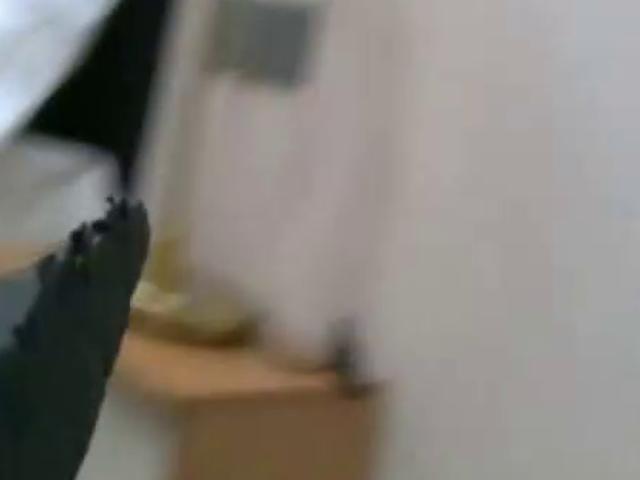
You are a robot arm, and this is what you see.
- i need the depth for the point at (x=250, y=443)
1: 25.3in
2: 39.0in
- 1
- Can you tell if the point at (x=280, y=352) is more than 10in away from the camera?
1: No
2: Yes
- 2
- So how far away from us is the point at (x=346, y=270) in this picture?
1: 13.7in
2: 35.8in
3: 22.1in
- 2
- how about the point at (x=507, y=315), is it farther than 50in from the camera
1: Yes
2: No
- 2
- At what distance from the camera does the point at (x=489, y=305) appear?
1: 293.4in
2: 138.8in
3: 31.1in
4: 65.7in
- 3
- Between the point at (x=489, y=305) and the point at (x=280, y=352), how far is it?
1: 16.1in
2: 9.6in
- 2
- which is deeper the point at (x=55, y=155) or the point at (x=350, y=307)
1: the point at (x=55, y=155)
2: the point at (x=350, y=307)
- 1
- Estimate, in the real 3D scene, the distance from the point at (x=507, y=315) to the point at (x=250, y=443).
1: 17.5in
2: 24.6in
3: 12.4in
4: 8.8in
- 3
